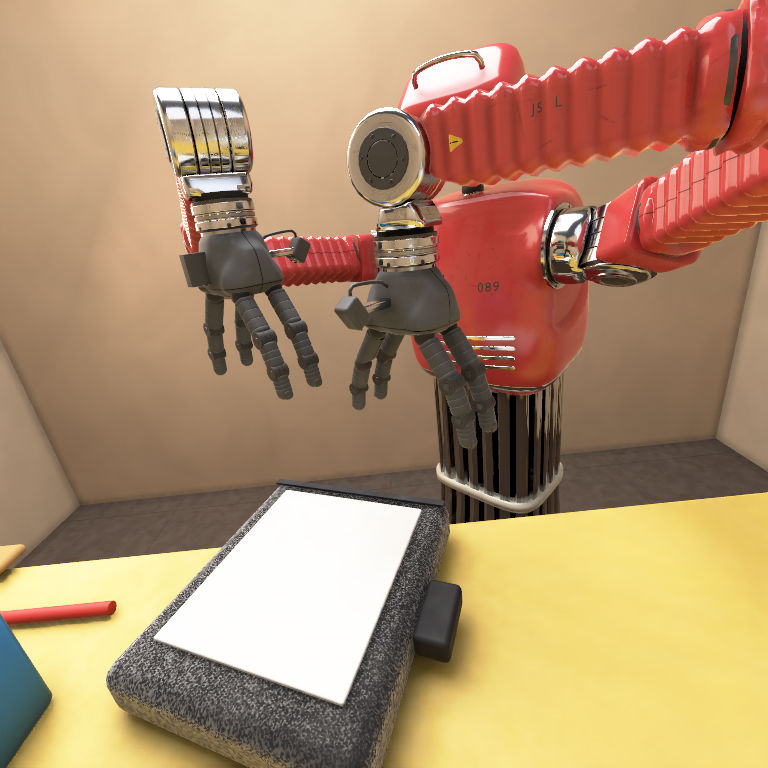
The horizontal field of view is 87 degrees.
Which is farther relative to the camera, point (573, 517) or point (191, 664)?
point (573, 517)

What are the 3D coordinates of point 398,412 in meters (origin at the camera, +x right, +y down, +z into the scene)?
(0.066, 0.129, 1.831)

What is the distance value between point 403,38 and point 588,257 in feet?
4.070

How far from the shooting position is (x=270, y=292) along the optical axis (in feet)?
1.368

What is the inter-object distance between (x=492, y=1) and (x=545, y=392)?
1.345 meters

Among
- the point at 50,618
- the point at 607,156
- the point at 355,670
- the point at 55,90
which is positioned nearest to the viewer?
the point at 607,156

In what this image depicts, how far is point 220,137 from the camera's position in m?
0.358

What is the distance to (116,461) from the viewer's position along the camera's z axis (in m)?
1.906

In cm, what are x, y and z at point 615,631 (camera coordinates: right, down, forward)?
(22.6, 24.2, 39.5)

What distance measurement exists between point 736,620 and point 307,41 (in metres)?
1.751

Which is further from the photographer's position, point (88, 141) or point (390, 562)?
point (88, 141)

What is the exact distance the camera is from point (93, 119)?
1.402m

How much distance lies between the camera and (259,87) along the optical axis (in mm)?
1375

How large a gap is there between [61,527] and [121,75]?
1856 mm

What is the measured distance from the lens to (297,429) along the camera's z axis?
1.857 m

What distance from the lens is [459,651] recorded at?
395 millimetres

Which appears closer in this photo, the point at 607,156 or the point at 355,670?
the point at 607,156

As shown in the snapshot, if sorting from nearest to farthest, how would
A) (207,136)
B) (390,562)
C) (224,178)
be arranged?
1. (207,136)
2. (224,178)
3. (390,562)

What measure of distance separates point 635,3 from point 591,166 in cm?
46.9

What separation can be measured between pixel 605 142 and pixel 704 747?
1.463 feet

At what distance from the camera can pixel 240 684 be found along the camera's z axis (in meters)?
0.335

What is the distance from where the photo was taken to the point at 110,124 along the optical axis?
1.408 meters

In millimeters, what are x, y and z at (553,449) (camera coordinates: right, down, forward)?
(366, 141, 874)
